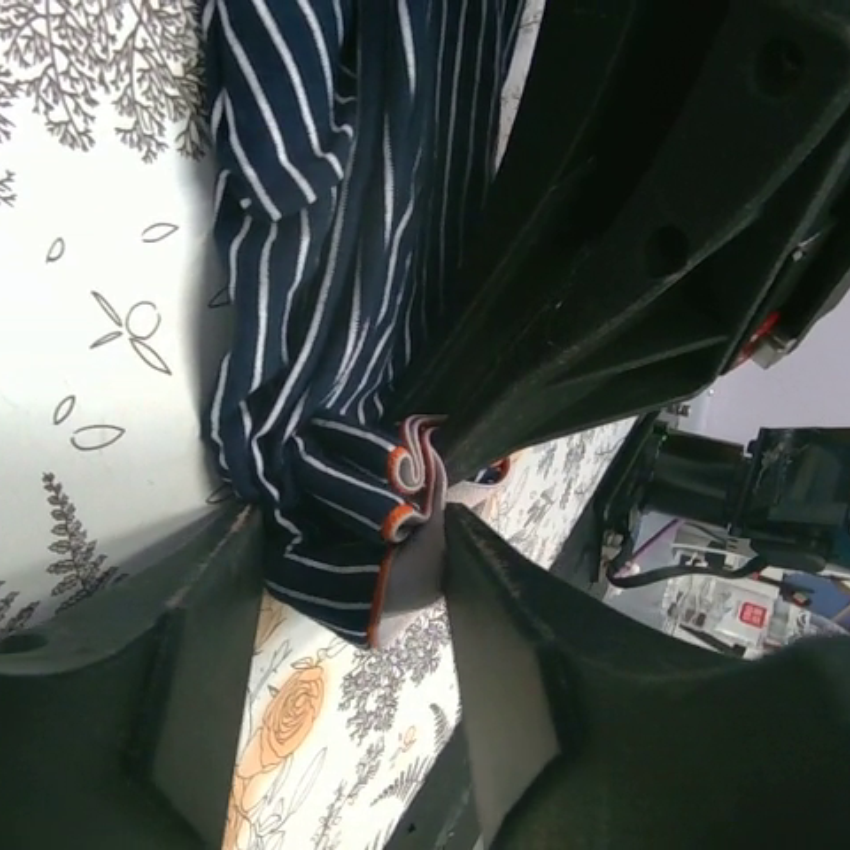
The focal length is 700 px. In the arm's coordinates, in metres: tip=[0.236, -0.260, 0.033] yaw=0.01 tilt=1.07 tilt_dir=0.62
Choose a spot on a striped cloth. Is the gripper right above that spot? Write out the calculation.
Striped cloth: pixel (356, 107)
Where the gripper would land: (349, 515)
Offset right in the picture ≈ 0.005 m
Offset up in the picture ≈ 0.080 m
Picture right, in the arm's axes = (cos(yaw), sin(yaw)) = (cos(0.01), sin(0.01)) = (1.000, 0.010)
Picture up, in the arm's axes = (-sin(yaw), cos(yaw)) = (-0.010, 1.000)
Move = offset right × picture right + offset up × picture up = 0.005 × (1.000, 0.010) + 0.080 × (-0.010, 1.000) = (0.004, 0.080) m
Target = tip + move = (0.236, -0.260) + (0.004, 0.080) = (0.240, -0.180) m
Distance to move = √(0.004² + 0.080²) = 0.080 m
Lined up (within 0.02 m)? 0.080 ≥ 0.02, so no
